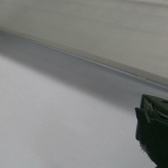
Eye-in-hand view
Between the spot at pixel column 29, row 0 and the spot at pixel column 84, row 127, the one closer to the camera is the spot at pixel column 84, row 127.
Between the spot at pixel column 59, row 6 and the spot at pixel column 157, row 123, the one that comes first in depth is the spot at pixel column 157, row 123.
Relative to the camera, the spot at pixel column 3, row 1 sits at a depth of 40.7 centimetres.
